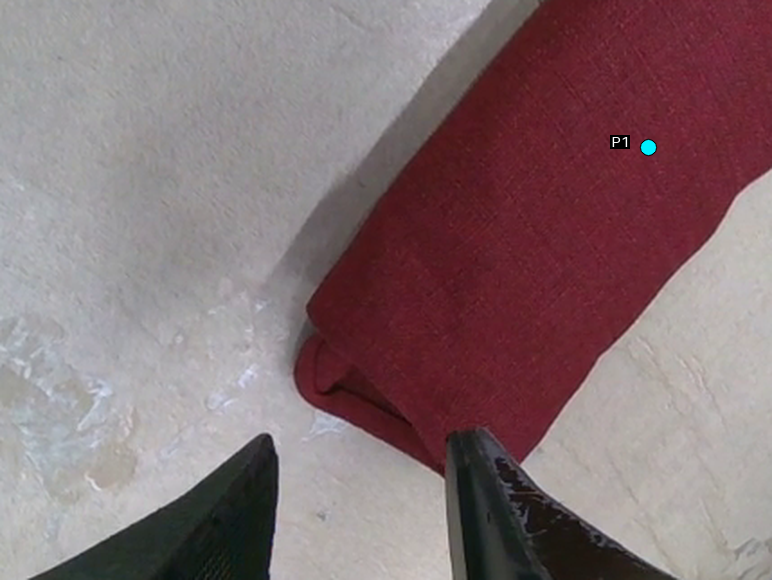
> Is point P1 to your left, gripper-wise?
nope
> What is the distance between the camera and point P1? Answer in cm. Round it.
about 19 cm
